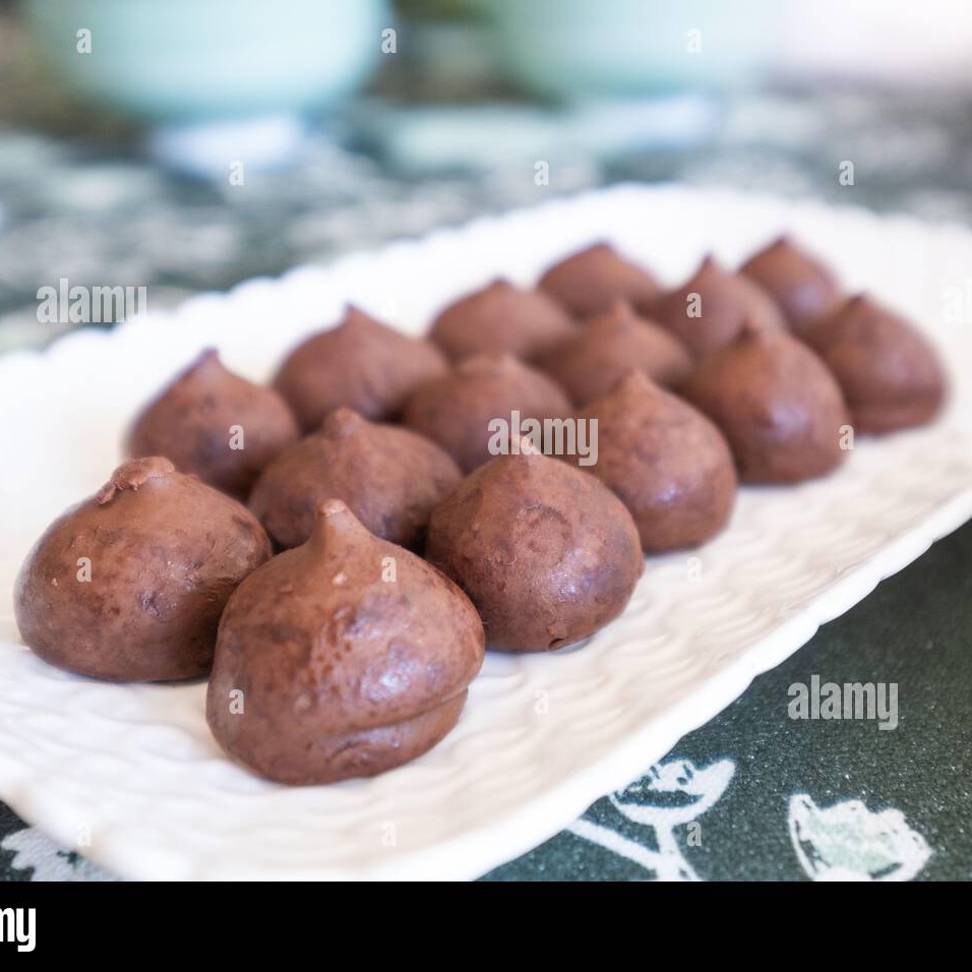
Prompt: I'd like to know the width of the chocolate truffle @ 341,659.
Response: 38 mm, roughly.

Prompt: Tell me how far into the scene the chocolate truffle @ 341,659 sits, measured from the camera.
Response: 251 mm or so.

